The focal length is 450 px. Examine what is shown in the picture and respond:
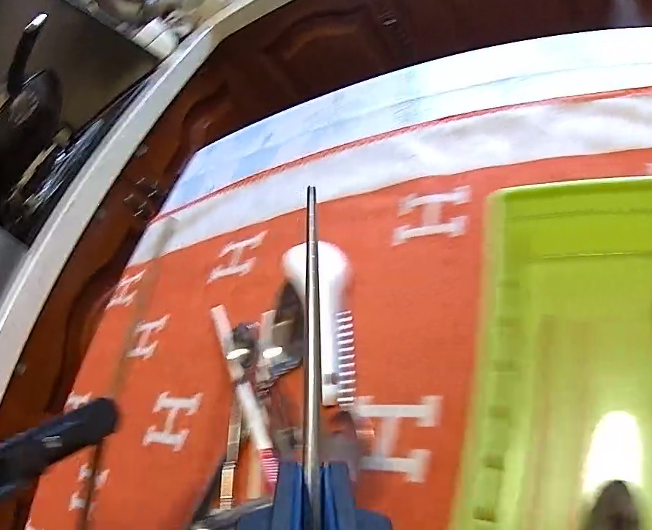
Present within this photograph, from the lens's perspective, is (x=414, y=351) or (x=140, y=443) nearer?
(x=414, y=351)

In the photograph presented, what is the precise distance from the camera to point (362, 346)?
0.254m

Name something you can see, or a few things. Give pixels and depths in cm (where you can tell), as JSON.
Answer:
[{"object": "mirror-bright metal spoon", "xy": [611, 525]}, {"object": "tray", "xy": [506, 263], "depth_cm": 19.5}, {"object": "loose cutlery", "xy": [237, 357], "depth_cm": 28.0}, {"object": "thin metal rod", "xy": [310, 322]}]

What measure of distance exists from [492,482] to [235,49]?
0.908 metres

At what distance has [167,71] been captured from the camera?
70.5 cm

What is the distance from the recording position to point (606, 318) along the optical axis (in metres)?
0.185

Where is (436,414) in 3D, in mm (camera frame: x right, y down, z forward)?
(54, 71, 204)

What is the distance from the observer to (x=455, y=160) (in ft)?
1.032

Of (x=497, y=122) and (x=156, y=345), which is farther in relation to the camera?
(x=156, y=345)

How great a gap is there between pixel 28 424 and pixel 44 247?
0.220m

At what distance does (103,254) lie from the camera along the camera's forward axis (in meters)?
0.570

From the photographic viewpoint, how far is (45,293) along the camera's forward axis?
469mm

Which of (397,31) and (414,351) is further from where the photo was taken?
(397,31)

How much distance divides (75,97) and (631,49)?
1.075 m

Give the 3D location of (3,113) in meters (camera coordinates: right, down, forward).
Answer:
(-0.502, -0.274, 0.556)

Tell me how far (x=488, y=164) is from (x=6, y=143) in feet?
2.334

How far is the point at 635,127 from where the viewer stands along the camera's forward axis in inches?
9.76

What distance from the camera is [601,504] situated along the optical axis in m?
0.128
